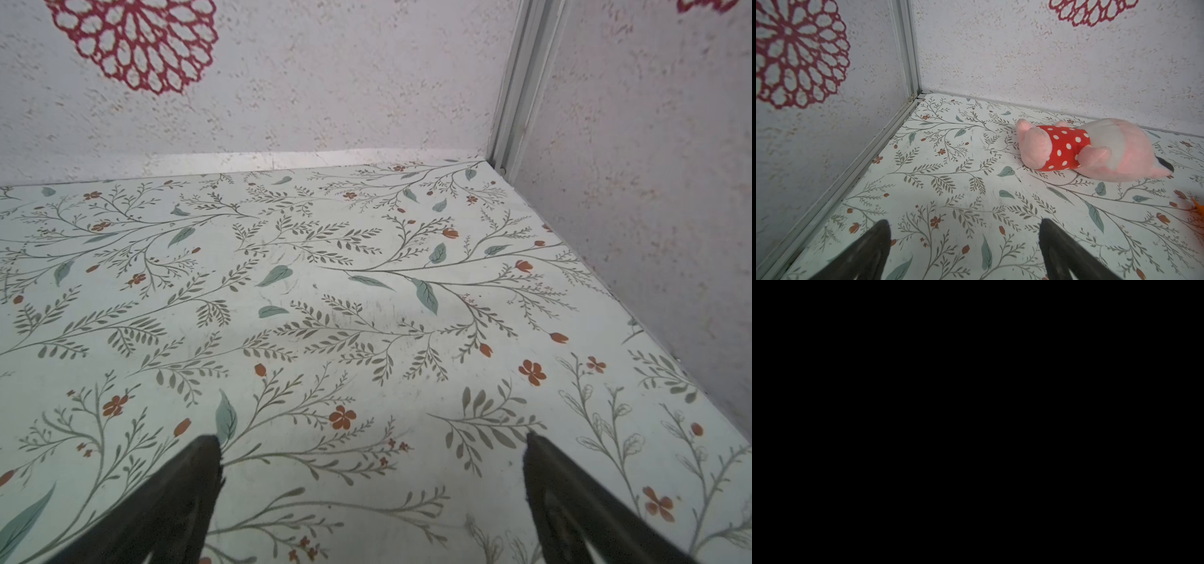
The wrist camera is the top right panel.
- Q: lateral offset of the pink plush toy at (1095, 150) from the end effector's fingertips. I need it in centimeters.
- right by 16cm
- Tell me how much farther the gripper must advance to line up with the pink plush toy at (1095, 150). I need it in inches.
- 4in
